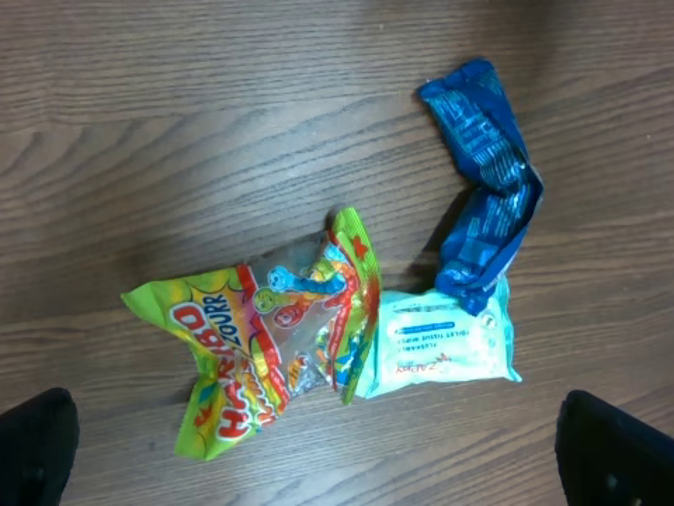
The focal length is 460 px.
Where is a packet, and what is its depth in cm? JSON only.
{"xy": [438, 345], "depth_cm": 33.2}
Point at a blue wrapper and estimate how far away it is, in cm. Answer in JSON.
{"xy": [466, 99], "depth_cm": 31.6}
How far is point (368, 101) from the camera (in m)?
0.332
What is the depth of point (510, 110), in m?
0.318
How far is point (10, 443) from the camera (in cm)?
7.6
